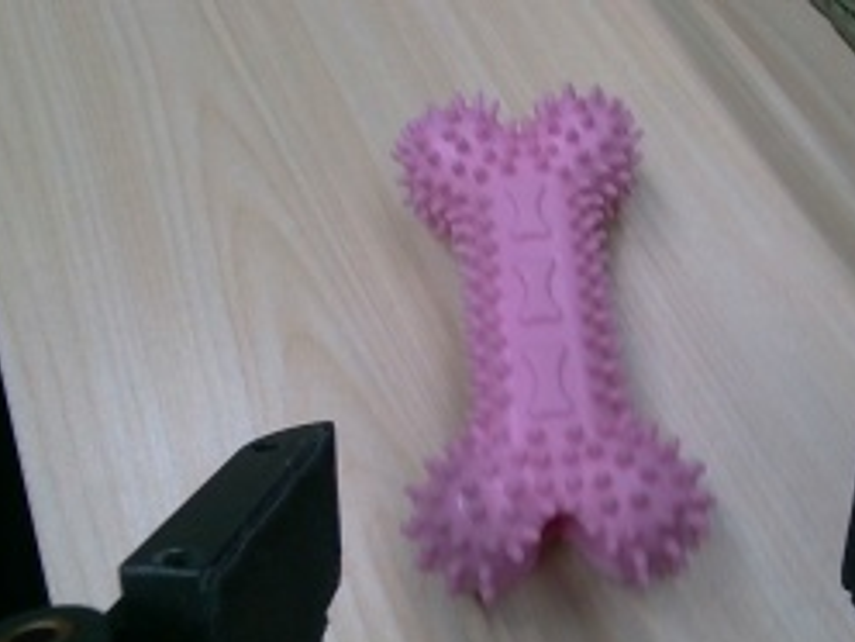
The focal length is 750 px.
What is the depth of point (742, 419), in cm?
17.2
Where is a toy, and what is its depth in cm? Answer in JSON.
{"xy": [542, 326], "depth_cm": 15.2}
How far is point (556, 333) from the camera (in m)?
0.151
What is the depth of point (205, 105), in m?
0.215
